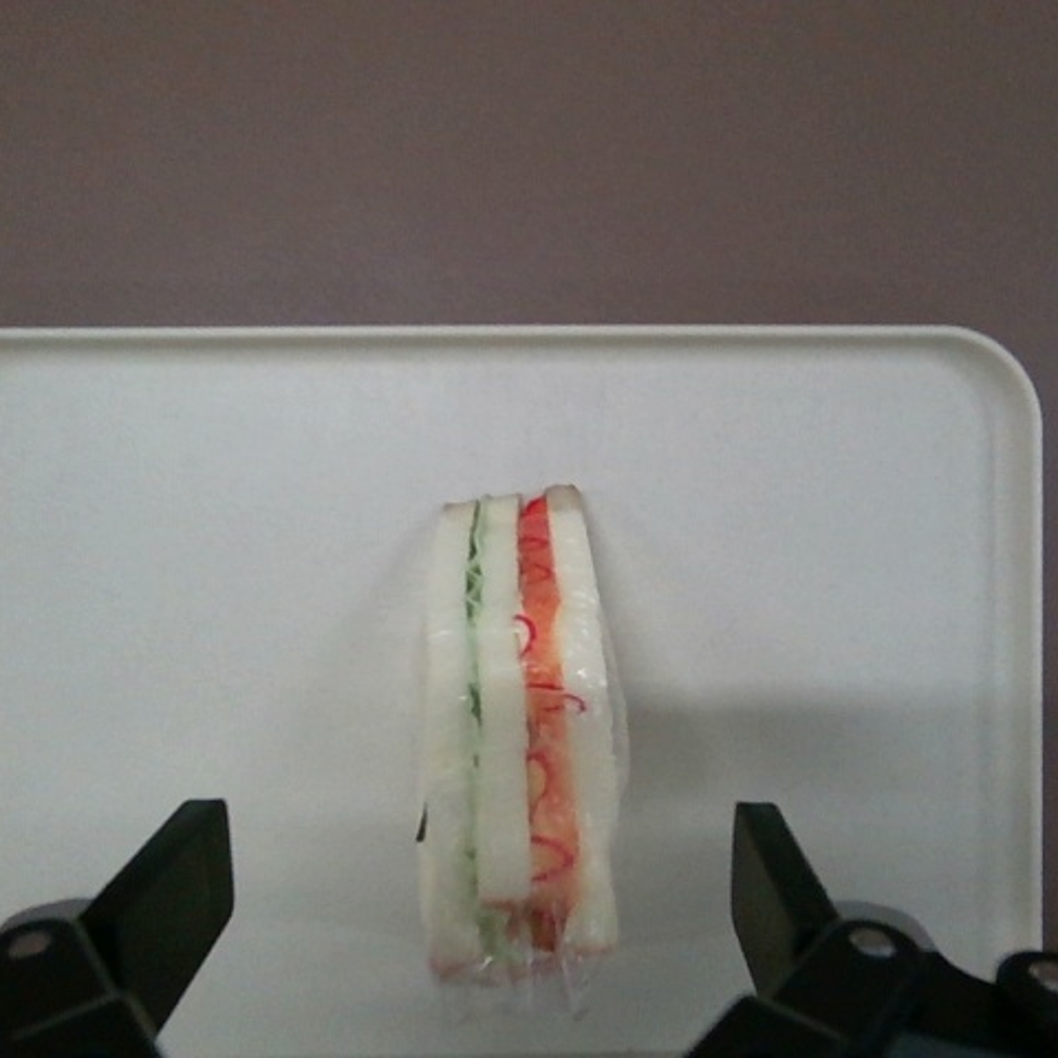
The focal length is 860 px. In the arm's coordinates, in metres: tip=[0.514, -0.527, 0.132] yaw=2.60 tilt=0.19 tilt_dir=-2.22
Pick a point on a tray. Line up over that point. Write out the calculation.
Tray: at (162, 530)
Spot straight below the gripper: (499, 753)
Error right in the image ≈ -0.115 m
Error up in the image ≈ 0.060 m
Image right, in the arm's axes = (cos(yaw), sin(yaw)) = (cos(2.60), sin(2.60)) = (-0.857, 0.516)
Image up, in the arm's axes = (-sin(yaw), cos(yaw)) = (-0.516, -0.857)
Move = error right × image right + error up × image up = -0.115 × (-0.857, 0.516) + 0.060 × (-0.516, -0.857) = (0.068, -0.111) m
Goal = tip + move = (0.514, -0.527) + (0.068, -0.111) = (0.582, -0.638) m
Length of the move = √(0.068² + (-0.111)²) = 0.130 m
Lined up already (within 0.02 m)? 0.130 ≥ 0.02, so no
